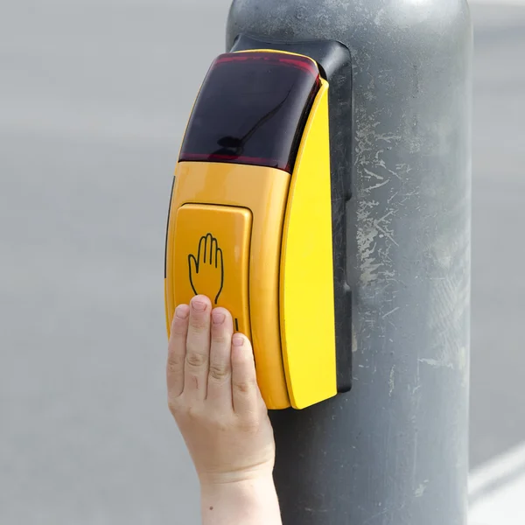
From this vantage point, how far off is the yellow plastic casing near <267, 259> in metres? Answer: 0.984 m
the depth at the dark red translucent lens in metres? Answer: 1.001 m
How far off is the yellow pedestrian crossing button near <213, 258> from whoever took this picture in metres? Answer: 1.004 m
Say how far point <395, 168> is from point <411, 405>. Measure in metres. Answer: 0.183 m
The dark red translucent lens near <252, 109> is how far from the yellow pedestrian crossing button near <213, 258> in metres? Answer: 0.109 m
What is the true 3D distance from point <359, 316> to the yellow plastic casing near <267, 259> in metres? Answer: 0.102 m
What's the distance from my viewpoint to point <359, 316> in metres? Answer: 1.047 m
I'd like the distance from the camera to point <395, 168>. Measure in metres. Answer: 1.030 m
